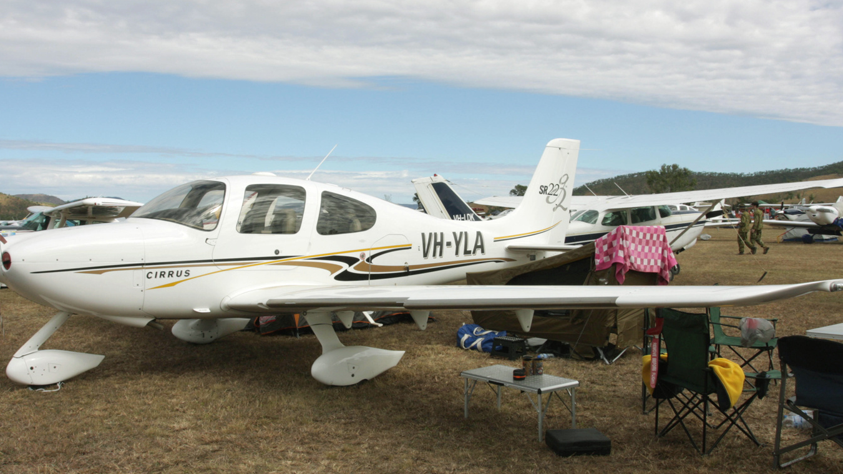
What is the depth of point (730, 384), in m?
4.05
